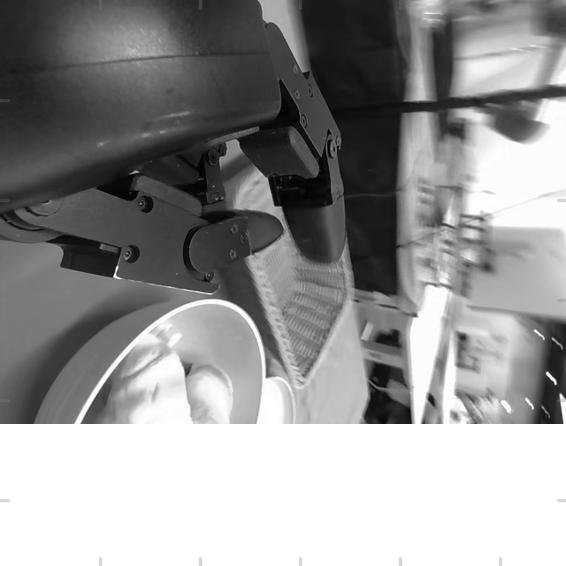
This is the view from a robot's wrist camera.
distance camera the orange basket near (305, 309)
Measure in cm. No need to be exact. 53
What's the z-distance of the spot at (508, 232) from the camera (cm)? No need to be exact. 151
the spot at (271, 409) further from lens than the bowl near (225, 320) Yes.
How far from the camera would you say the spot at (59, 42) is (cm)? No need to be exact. 5
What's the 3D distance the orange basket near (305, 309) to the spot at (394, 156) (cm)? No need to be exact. 52
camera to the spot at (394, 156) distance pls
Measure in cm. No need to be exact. 89
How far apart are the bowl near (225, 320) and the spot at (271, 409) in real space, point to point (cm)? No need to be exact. 26
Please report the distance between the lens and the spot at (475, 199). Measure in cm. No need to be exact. 196
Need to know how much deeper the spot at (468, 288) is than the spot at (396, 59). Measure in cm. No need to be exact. 60
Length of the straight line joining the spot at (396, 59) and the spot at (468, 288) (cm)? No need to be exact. 100
